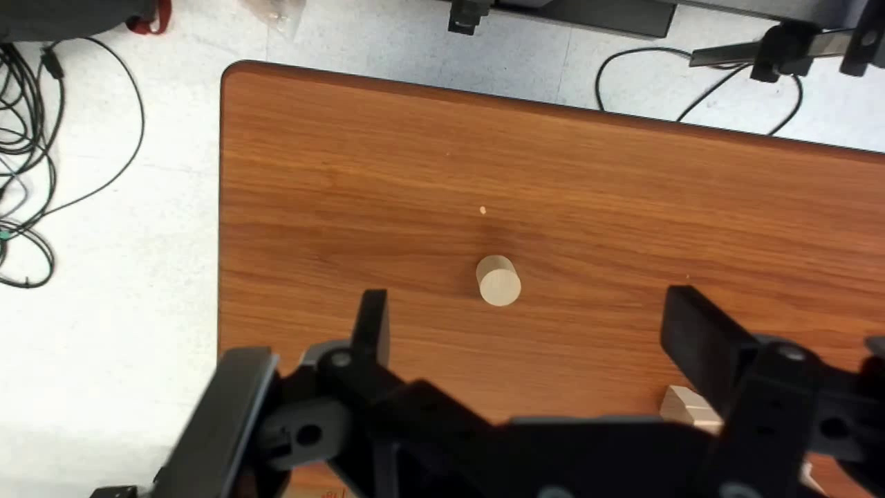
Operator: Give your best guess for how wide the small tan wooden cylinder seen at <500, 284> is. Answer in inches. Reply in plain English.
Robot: In reality, the small tan wooden cylinder seen at <500, 284> is 1.2 inches wide.
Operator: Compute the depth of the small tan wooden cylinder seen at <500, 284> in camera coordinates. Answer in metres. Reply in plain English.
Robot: The estimated depth of the small tan wooden cylinder seen at <500, 284> from the camera is 0.359 metres.
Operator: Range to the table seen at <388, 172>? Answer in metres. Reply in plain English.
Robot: In this image, the depth of the table seen at <388, 172> is roughly 0.374 metres.
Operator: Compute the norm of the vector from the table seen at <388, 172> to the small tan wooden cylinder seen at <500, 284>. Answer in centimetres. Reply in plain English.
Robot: The table seen at <388, 172> and the small tan wooden cylinder seen at <500, 284> are 11.6 centimetres apart.
